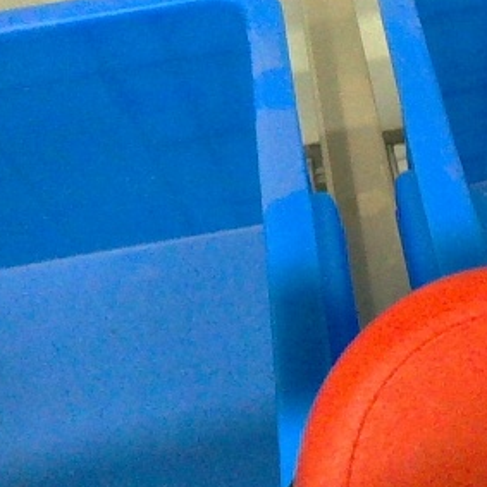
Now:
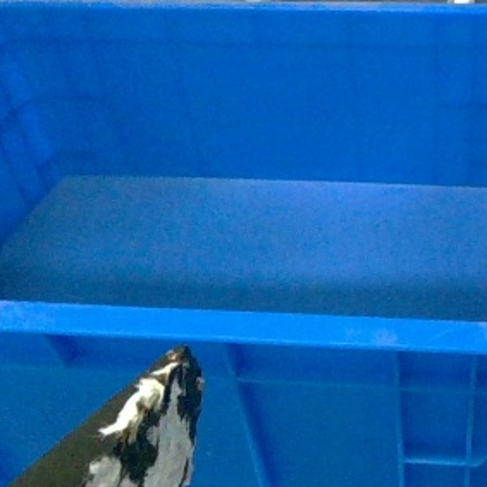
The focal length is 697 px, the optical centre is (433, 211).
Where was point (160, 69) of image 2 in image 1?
out of view
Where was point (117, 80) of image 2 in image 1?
out of view
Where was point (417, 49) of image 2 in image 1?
[78, 79]
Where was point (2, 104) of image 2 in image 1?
out of view
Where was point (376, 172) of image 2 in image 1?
[98, 238]
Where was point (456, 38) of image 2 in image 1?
[137, 54]
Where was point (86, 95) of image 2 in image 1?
out of view
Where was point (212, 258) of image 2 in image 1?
out of view
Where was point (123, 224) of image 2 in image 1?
out of view
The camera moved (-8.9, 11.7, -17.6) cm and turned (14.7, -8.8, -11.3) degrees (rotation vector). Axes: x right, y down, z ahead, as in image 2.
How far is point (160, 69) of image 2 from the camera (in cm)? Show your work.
In image 1: out of view, so can't triangulate
Depth ≈ 53.0 cm
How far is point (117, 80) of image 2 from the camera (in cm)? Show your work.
In image 1: out of view, so can't triangulate
Depth ≈ 53.7 cm
